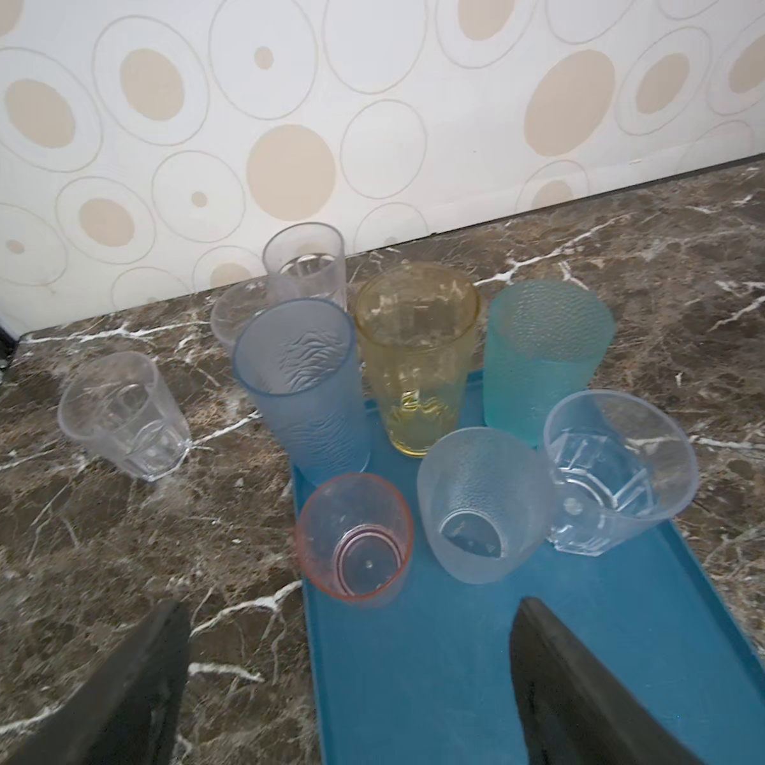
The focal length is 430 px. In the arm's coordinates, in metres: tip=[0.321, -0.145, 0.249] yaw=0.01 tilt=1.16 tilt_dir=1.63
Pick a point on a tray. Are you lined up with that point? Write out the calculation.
Tray: at (413, 686)
Spot straight below the gripper: (388, 718)
Offset right in the image: about 0.018 m
Offset up in the image: about 0.016 m
Image right, in the arm's axes = (cos(yaw), sin(yaw)) = (cos(0.01), sin(0.01)) = (1.000, 0.010)
Image up, in the arm's axes = (-sin(yaw), cos(yaw)) = (-0.010, 1.000)
Move = offset right * image right + offset up * image up = 0.018 * (1.000, 0.010) + 0.016 * (-0.010, 1.000) = (0.018, 0.016) m
Goal = tip + move = (0.321, -0.145) + (0.018, 0.016) = (0.339, -0.129) m
Distance to move = sqrt(0.018^2 + 0.016^2) = 0.024 m
Lined up (within 0.02 m)? 0.024 >= 0.02, so no
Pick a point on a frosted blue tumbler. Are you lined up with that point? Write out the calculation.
Frosted blue tumbler: at (294, 352)
Spot straight below the gripper: (388, 718)
Offset right in the image: about -0.050 m
Offset up in the image: about 0.199 m
Image right, in the arm's axes = (cos(yaw), sin(yaw)) = (cos(0.01), sin(0.01)) = (1.000, 0.010)
Image up, in the arm's axes = (-sin(yaw), cos(yaw)) = (-0.010, 1.000)
Move = offset right * image right + offset up * image up = -0.050 * (1.000, 0.010) + 0.199 * (-0.010, 1.000) = (-0.052, 0.199) m
Goal = tip + move = (0.321, -0.145) + (-0.052, 0.199) = (0.269, 0.054) m
Distance to move = sqrt((-0.052)^2 + 0.199^2) = 0.206 m
Lined up (within 0.02 m)? 0.206 >= 0.02, so no
